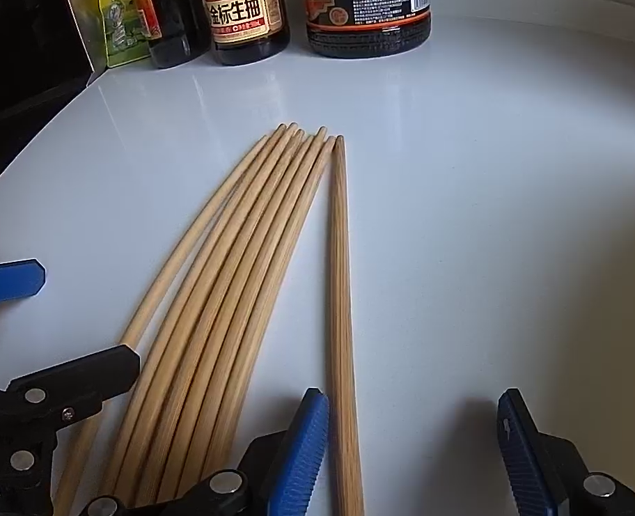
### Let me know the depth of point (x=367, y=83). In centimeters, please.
Roughly 27.1 cm

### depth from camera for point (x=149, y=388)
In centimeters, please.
Roughly 14.4 cm

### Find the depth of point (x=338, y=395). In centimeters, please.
Roughly 12.8 cm

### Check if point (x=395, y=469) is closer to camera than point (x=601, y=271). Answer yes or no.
Yes

